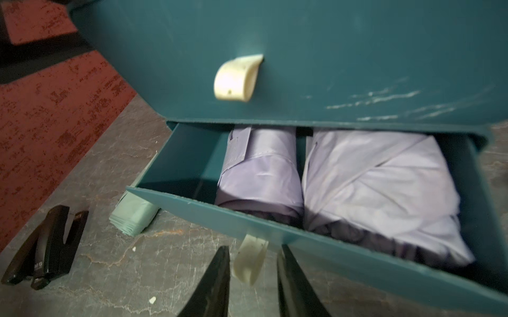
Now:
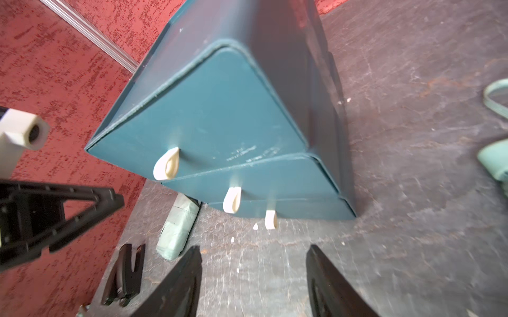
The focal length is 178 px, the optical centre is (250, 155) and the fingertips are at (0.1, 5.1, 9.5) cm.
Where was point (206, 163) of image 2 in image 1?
[282, 103]
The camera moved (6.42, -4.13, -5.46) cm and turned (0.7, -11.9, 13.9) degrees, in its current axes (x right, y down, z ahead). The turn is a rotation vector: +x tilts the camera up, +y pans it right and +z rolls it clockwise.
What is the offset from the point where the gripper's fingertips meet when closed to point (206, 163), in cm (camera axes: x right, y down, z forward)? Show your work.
In image 1: (282, 103)
Lens distortion: small
With the camera's turn undone = (282, 103) rotated by (-0.7, 11.9, -13.9) degrees = (307, 92)
Shift in x = 307 - 206 = 101 px
Pixels from centre = 307 - 250 = 57 px
Depth = (focal length * move right - pixels from centre * move ahead) / shift = (178 * 6.42 - 57 * (-5.46)) / 101 = (1142.76 - (-311.22)) / 101 = 1453.98 / 101 = 14.4 cm
Right of the camera = (x - centre x) * depth / focal length = (206 - 250) * 14.4 / 178 = -3.6 cm
Down from the camera = (y - centre y) * depth / focal length = (163 - 155) * 14.4 / 178 = 0.6 cm
From the fingertips = (right, down, depth) - fingertips = (-3.6, 0.6, 14.4) - (0.1, 5.1, 9.5) = (-3.7, -4.5, 4.9) cm
If I closed now, would that point be between the fingertips? no
